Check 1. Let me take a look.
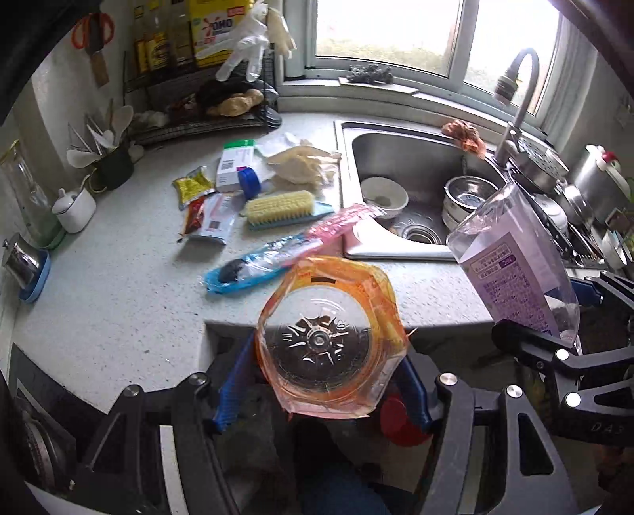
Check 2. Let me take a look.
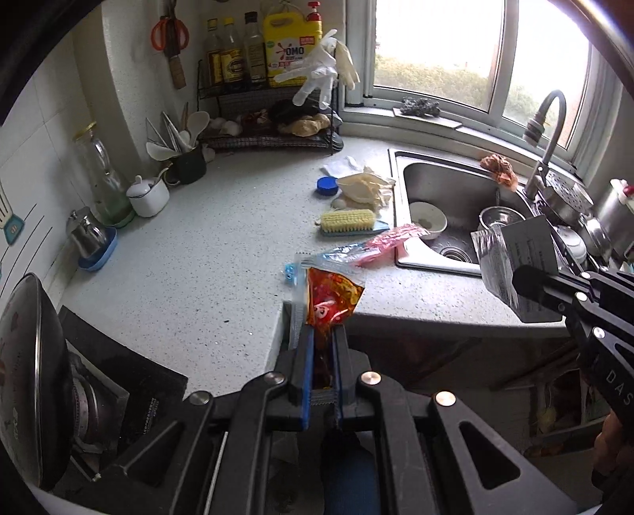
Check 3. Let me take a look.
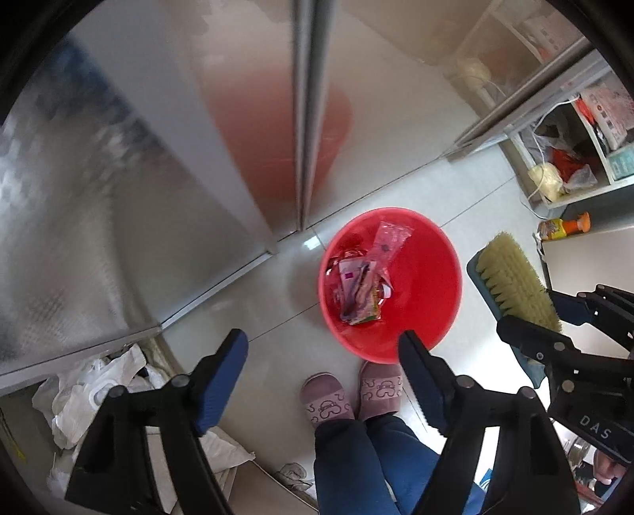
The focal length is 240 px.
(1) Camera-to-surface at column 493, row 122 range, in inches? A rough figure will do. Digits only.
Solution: 14
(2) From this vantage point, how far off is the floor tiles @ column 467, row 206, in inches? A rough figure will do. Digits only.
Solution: 22
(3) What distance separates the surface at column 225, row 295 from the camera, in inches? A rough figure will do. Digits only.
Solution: 19
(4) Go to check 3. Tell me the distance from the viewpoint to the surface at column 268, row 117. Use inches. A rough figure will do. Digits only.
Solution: 4
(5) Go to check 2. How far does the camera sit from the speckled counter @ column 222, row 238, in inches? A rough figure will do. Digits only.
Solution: 16
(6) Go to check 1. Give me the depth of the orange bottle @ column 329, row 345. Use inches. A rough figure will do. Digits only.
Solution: 4
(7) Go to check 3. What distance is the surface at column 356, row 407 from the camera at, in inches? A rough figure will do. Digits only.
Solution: 20
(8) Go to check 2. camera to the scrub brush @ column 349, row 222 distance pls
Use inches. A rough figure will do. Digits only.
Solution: 15
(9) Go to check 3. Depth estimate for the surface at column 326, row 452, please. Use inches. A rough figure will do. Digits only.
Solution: 14
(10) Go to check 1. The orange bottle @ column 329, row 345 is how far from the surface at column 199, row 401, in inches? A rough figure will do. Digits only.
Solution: 2
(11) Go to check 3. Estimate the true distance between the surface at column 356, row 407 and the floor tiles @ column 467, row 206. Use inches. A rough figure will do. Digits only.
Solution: 23
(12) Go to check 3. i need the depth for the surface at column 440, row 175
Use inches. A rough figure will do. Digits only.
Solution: 21
